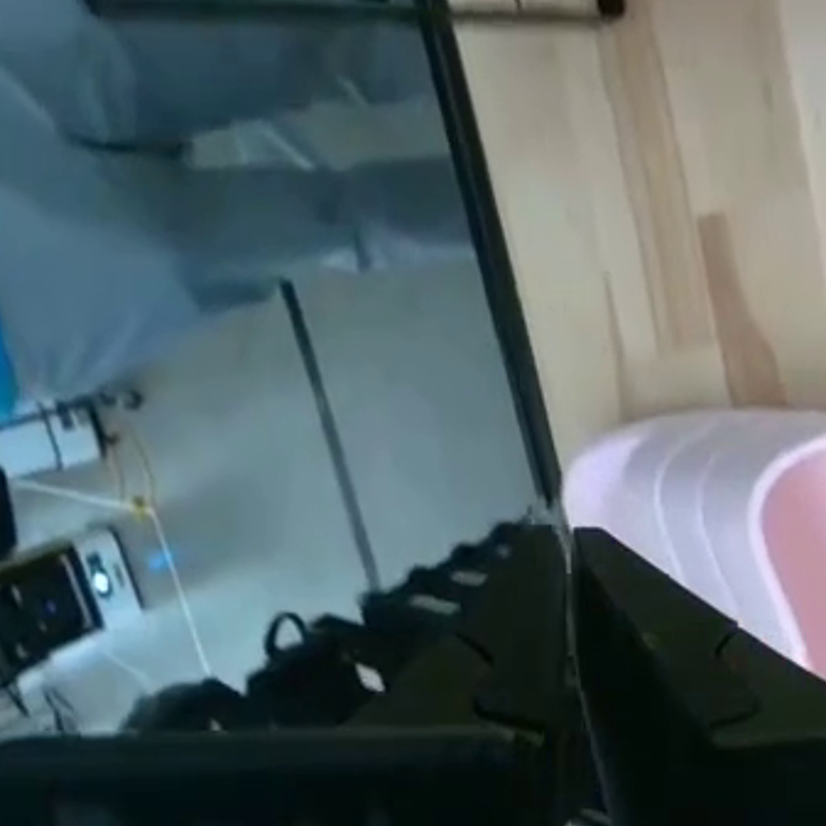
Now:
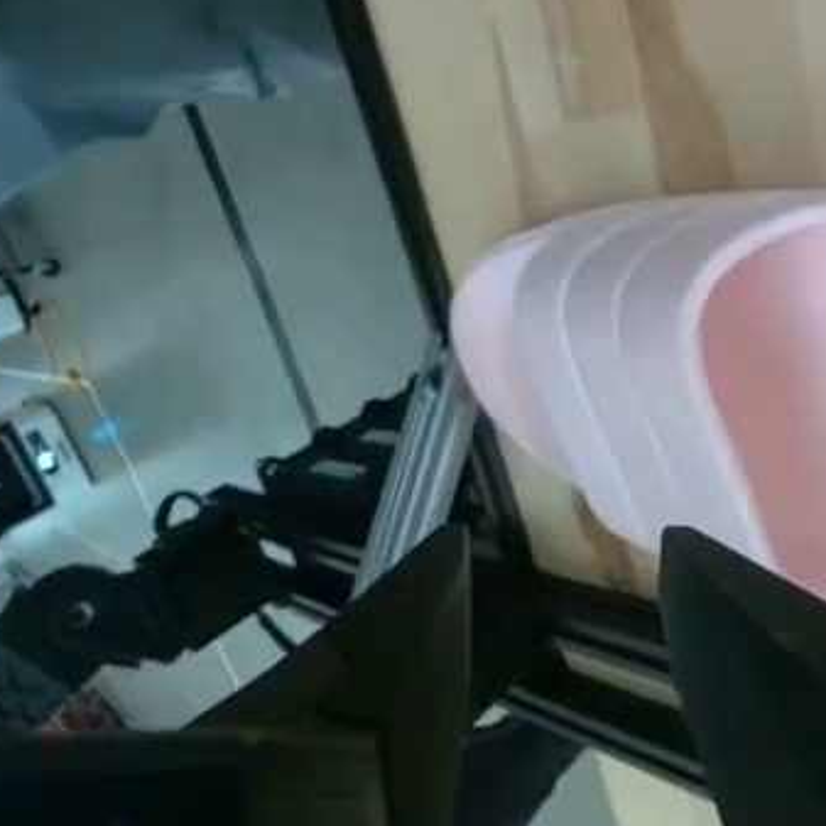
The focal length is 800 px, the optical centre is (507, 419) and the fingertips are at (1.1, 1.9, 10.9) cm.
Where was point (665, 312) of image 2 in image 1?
[738, 497]
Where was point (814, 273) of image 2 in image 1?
out of view
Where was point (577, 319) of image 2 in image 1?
[670, 497]
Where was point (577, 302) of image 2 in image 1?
[670, 484]
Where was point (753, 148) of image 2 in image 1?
[797, 377]
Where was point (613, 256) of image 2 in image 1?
[699, 451]
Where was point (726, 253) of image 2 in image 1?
[786, 457]
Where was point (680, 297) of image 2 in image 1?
[750, 487]
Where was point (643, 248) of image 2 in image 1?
[721, 447]
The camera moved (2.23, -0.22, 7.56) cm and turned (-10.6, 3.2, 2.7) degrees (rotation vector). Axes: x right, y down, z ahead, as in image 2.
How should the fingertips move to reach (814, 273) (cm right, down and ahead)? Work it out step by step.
In image 1: out of view, so can't triangulate
Depth ≈ 20.3 cm
Right of the camera = (x − centre x) × depth / focal length = (814 − 507) × 20.3 / 800 = 7.8 cm
Down from the camera = (y − centre y) × depth / focal length = (273 − 419) × 20.3 / 800 = -3.7 cm
Offset = (right, down, depth) − fingertips = (7.8, -3.7, 20.3) − (1.1, 1.9, 10.9) = (6.7, -5.6, 9.4) cm
If I closed now, would that point be between the fingertips? no
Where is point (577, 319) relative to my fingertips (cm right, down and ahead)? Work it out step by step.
In image 1: (670, 497)
Lens distortion: small
Without the rotation = (670, 497) rotated by (10.6, -3.2, -2.7) degrees = (624, 342)
Parallax in x = 624 − 577 = 47 px
Pixels from centre = 624 − 507 = 117 px
Depth = (focal length × move right − pixels from centre × move ahead) / parallax = (800 × 2.23 − 117 × 7.56) / 47 = (1784 − 884.52) / 47 = 899.48 / 47 = 19.1 cm
Right of the camera = (x − centre x) × depth / focal length = (577 − 507) × 19.1 / 800 = 1.7 cm
Down from the camera = (y − centre y) × depth / focal length = (319 − 419) × 19.1 / 800 = -2.4 cm
Offset = (right, down, depth) − fingertips = (1.7, -2.4, 19.1) − (1.1, 1.9, 10.9) = (0.6, -4.3, 8.2) cm
If I closed now, would that point be between the fingertips? no
